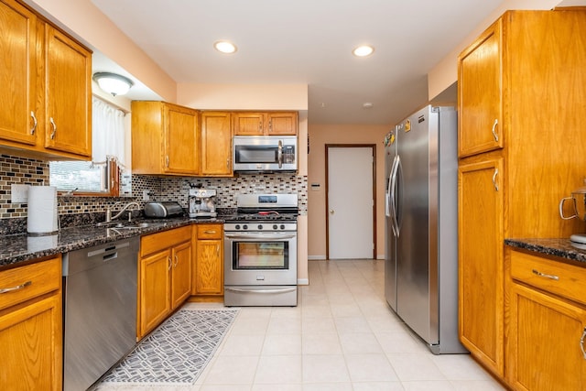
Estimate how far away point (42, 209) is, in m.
1.67
